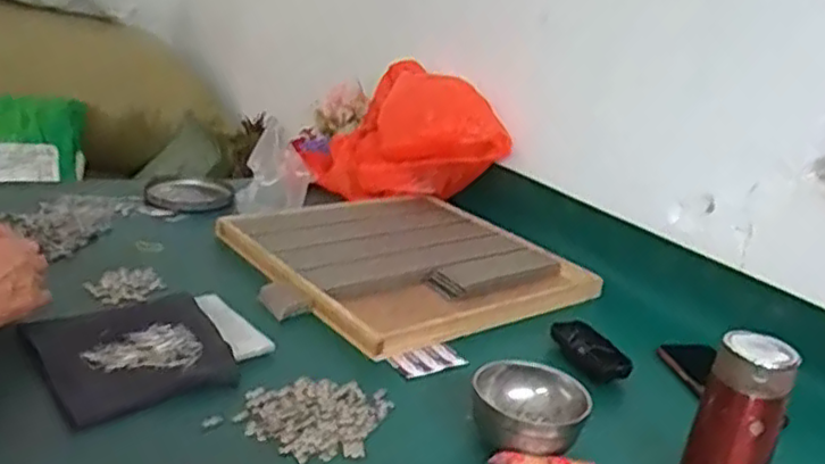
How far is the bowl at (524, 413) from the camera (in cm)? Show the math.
Edge pixels: (472, 407), (592, 407)
Real span ≈ 11.3 cm
Apparent span = 592 - 472 = 120 px
Focal length ≈ 760 px
Depth = focal length × real span / apparent span = 760 × 11.3 / 120 = 71.6 cm
